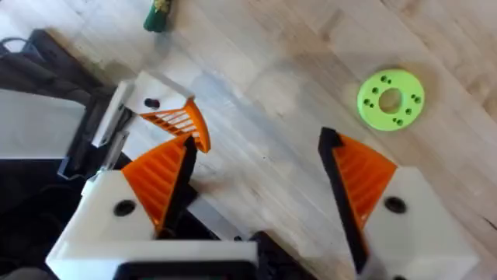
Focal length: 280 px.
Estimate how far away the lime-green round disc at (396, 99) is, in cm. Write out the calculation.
True size ~ 9.3 cm
Endpoints: (357, 99), (424, 99)
Apparent size = 424 - 357 = 67 px
Distance from the camera = focal length * true size / apparent size = 280 * 9.3 / 67 = 38.9 cm
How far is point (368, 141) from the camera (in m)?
0.445
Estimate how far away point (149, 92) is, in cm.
27.5
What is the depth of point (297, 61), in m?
0.432
